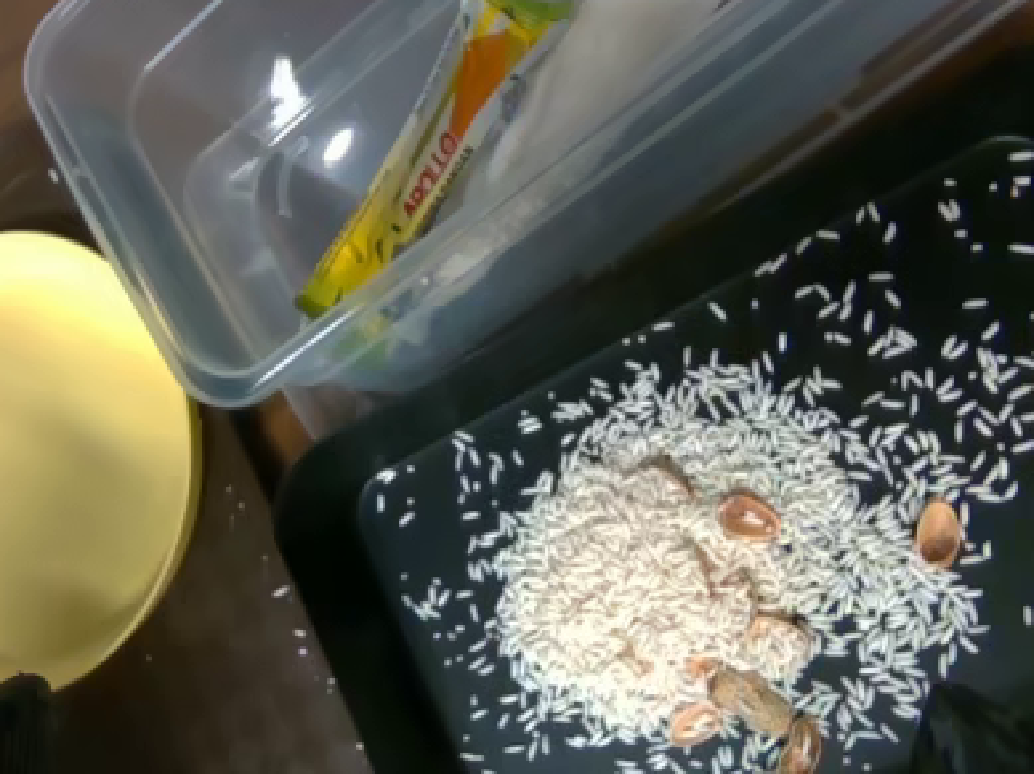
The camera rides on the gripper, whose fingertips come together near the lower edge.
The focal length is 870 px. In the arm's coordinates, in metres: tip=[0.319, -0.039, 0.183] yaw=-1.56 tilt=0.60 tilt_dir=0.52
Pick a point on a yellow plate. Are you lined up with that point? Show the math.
Yellow plate: at (14, 434)
Going straight down, the gripper lands at: (667, 605)
Error right in the picture ≈ -0.265 m
Error up in the picture ≈ 0.060 m
Picture right, in the arm's axes = (cos(yaw), sin(yaw)) = (cos(-1.56), sin(-1.56)) = (0.011, -1.000)
Picture up, in the arm's axes = (-sin(yaw), cos(yaw)) = (1.000, 0.011)
Move = error right × picture right + error up × picture up = -0.265 × (0.011, -1.000) + 0.060 × (1.000, 0.011) = (0.057, 0.266) m
Goal = tip + move = (0.319, -0.039) + (0.057, 0.266) = (0.376, 0.227) m
Distance to move = √(0.057² + 0.266²) = 0.272 m
Lined up (within 0.02 m)? 0.272 ≥ 0.02, so no
